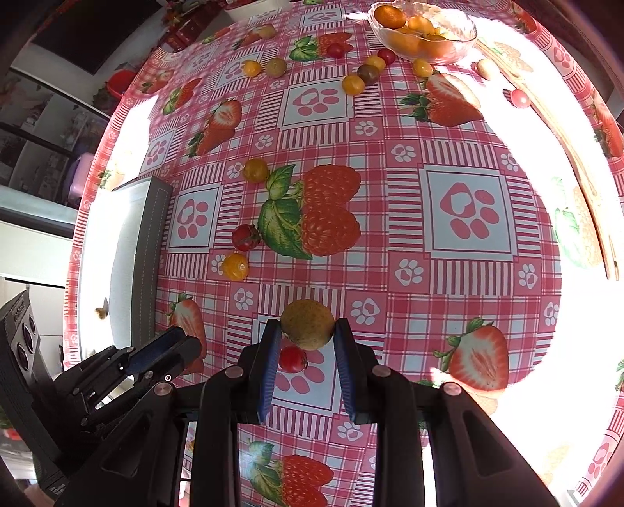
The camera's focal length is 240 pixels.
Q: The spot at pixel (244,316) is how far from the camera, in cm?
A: Maybe 18.9 cm.
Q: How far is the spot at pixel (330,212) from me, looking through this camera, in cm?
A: 17.7 cm, roughly.
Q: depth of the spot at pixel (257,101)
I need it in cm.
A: Looks like 22.5 cm.
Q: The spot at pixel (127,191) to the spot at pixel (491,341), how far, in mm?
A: About 425 mm.
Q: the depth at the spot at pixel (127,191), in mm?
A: 252 mm.
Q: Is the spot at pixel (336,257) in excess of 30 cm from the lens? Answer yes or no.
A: no
